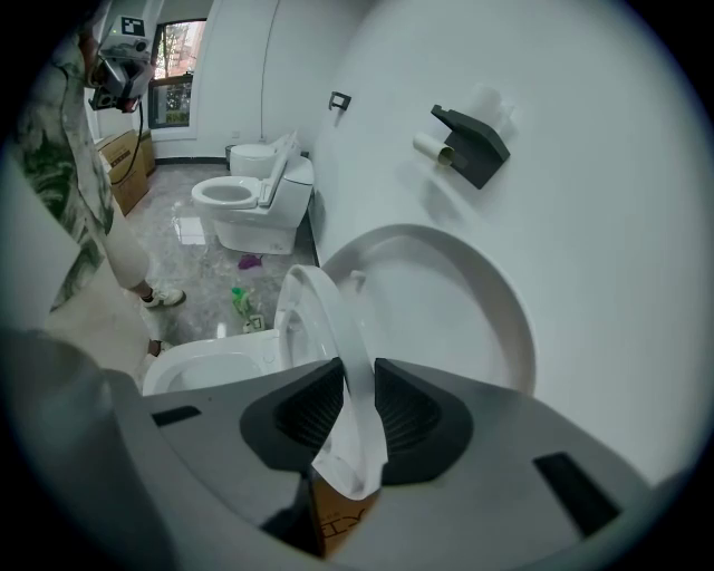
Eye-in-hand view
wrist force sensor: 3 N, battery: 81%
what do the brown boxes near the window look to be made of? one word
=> Cardboard
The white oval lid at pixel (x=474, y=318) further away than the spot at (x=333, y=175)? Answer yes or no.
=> no
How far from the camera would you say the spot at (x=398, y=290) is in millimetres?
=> about 240 millimeters
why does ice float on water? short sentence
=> Ice is less dense than liquid water, so it floats.
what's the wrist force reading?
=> The wrist force sensor reads 3 N.
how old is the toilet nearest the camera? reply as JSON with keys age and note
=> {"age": null, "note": "can't tell the age from a photo"}
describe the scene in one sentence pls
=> A gripper is at the raised seat of a white toilet in a white-walled room, with more toilets, a window and a person holding a device in the background.
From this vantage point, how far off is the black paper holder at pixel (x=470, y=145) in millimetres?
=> about 282 millimeters
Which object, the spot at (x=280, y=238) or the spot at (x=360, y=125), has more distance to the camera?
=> the spot at (x=280, y=238)
